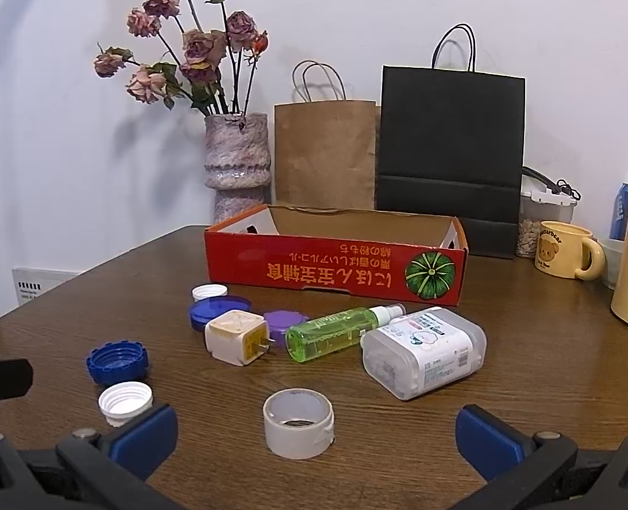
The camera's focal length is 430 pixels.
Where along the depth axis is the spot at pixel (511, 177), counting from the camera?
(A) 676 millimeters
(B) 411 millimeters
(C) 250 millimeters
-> A
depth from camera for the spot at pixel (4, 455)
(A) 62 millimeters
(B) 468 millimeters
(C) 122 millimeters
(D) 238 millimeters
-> A
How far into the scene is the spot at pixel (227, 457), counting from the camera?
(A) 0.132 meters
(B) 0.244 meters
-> B
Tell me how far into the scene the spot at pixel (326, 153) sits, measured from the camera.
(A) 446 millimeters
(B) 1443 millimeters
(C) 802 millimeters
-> C
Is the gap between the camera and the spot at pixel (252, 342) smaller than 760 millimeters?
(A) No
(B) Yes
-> B
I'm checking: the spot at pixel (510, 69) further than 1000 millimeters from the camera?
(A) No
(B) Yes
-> A
